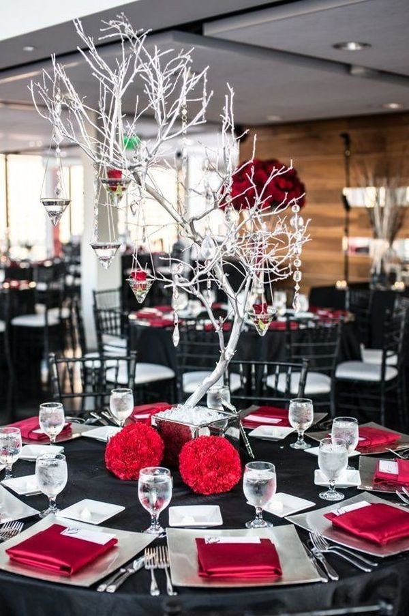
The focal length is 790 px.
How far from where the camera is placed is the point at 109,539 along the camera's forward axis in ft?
6.63

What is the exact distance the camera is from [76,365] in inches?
316

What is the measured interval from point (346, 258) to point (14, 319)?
4.25 meters

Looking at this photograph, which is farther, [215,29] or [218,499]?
[215,29]

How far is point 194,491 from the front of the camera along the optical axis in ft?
7.88

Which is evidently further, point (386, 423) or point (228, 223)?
point (386, 423)

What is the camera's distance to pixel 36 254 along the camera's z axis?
17.5 meters

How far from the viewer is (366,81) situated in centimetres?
698

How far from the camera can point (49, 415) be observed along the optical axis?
2.77 meters

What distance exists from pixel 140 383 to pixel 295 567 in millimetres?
3617

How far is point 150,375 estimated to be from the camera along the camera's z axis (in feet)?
18.0

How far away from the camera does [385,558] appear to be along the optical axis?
1974 mm

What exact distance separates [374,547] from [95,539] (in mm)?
717

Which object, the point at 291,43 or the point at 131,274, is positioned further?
the point at 291,43

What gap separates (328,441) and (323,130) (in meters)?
8.47

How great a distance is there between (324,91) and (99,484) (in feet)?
19.6

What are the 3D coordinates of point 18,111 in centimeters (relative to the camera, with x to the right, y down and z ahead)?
(-232, -245, 985)

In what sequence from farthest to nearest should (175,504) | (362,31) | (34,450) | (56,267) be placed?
(56,267), (362,31), (34,450), (175,504)

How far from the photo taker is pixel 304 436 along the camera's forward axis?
9.84 feet

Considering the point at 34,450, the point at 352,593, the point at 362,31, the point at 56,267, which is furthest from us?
the point at 56,267

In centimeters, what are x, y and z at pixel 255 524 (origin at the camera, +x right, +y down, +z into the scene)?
(14, 59, 217)

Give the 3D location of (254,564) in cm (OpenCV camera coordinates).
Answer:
(12, 61, 188)

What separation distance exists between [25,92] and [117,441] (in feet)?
20.9
